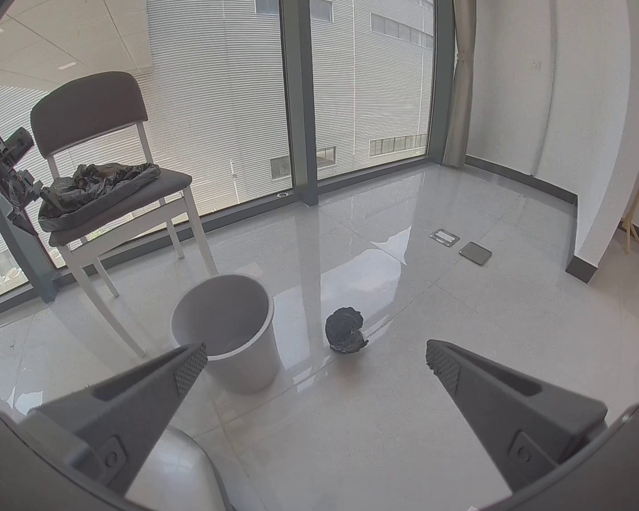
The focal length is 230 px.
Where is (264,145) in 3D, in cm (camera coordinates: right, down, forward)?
(-30.2, -59.4, 115.1)

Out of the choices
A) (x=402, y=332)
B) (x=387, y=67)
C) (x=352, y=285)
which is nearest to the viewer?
(x=402, y=332)

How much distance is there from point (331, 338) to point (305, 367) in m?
0.116

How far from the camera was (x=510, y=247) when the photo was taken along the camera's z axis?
0.955m

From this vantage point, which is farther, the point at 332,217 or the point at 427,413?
the point at 332,217

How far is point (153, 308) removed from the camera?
72.8cm

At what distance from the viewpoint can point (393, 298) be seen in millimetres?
769

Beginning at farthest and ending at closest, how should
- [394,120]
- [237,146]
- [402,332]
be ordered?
[394,120] > [237,146] > [402,332]

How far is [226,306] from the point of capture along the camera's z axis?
57.5 cm

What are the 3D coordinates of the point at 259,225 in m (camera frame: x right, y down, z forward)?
(-0.311, -0.150, 1.159)

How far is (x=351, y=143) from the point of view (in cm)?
147.8

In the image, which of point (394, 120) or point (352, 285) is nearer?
point (352, 285)

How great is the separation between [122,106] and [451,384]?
100.5 centimetres

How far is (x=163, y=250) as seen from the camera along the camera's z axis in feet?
3.263

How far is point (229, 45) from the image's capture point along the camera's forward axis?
774 millimetres

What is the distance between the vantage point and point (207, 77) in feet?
2.657

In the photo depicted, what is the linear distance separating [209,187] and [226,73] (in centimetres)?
57.7

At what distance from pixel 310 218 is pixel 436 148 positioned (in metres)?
1.633

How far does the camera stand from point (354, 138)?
4.820 ft

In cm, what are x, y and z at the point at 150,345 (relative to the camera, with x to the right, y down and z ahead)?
(-53.0, 29.7, 61.3)

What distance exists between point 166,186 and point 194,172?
63.2 cm

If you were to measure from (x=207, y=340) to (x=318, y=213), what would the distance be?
2.897 ft

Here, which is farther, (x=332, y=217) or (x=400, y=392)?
(x=332, y=217)
